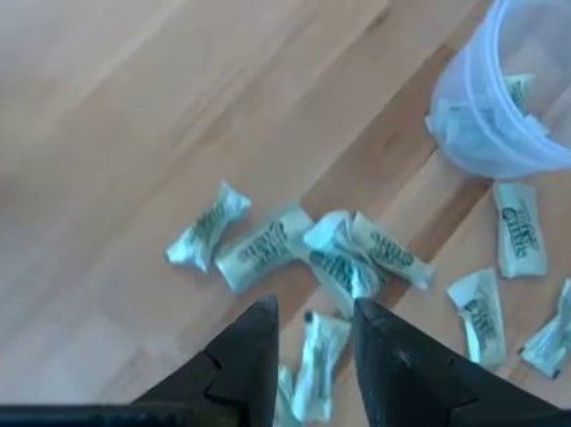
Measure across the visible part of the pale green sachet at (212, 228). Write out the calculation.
True size ≈ 5.1 cm
Edge pixels: (184, 264), (239, 195)
Size in the image = sqrt((239 - 184)^2 + (264 - 195)^2) = 88 px
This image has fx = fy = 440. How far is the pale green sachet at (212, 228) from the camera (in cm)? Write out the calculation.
Depth = focal length * true size / size in the image = 440 * 5.1 / 88 = 25.5 cm
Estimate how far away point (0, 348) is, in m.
0.233
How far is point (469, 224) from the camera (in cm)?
28.3
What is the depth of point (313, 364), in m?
0.253
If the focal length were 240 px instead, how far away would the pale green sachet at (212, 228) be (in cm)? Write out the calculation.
Depth = focal length * true size / size in the image = 240 * 5.1 / 88 = 13.9 cm
